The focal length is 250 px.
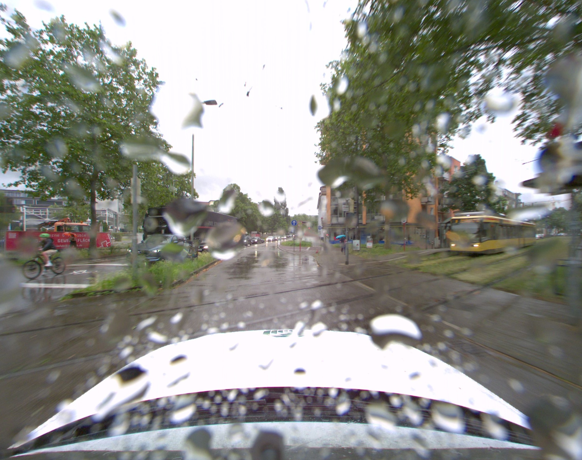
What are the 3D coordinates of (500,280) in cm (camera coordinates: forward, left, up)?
(825, -665, -159)

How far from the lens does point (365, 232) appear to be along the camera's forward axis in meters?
36.6

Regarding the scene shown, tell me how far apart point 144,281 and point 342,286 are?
19.4 ft

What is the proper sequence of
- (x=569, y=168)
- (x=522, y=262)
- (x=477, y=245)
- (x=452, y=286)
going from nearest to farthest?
1. (x=569, y=168)
2. (x=452, y=286)
3. (x=522, y=262)
4. (x=477, y=245)

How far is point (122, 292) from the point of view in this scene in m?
6.65

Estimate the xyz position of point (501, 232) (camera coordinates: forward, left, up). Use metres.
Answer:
(19.95, -16.11, -0.22)

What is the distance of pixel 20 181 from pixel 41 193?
2472 mm

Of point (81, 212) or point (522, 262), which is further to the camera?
point (81, 212)

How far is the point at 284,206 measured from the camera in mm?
25036

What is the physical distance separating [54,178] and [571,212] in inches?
994

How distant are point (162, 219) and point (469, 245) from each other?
23562mm

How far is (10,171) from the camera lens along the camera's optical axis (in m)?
15.4

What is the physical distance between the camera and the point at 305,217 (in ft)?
82.5

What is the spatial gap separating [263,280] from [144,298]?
3.73 metres

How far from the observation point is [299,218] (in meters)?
25.2

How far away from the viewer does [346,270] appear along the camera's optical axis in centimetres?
1114

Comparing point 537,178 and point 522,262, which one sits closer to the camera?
point 537,178

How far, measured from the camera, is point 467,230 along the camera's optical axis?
20.0m

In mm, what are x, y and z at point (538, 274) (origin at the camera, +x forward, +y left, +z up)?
(9057, -8594, -1526)

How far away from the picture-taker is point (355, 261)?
49.8ft

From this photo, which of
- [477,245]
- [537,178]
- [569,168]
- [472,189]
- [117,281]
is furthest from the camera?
[472,189]

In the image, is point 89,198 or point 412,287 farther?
point 89,198

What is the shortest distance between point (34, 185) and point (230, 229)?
60.5 feet
